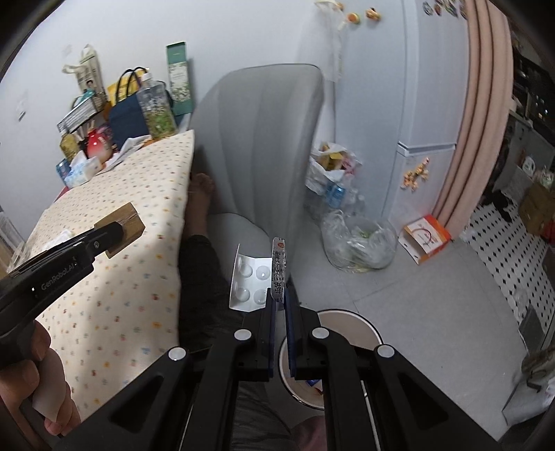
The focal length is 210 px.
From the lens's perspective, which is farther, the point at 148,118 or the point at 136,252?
the point at 148,118

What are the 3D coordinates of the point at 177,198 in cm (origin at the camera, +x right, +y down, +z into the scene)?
(-16.6, -6.5, 32.4)

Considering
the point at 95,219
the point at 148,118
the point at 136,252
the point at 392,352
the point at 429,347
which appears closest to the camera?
the point at 392,352

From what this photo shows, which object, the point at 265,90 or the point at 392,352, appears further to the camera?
the point at 265,90

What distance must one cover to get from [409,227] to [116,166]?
1.312 metres

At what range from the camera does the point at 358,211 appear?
1.063 meters

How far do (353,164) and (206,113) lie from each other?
0.768 metres

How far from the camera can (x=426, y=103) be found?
0.515 metres

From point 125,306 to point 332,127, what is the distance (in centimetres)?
123.8

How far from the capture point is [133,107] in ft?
1.573

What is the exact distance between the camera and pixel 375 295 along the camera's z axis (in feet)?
2.938

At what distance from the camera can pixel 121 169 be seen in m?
0.444

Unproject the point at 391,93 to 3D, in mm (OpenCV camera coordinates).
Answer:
(432, -545, 582)

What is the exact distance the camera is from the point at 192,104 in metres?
0.774

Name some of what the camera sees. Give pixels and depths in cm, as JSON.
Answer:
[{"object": "white-rimmed bin", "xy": [350, 319], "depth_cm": 46.9}, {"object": "empty blister pack", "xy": [252, 281], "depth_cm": 14.6}]

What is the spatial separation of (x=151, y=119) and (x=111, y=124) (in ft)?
0.693

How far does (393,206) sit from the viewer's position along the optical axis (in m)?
0.870

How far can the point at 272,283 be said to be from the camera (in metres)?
0.122
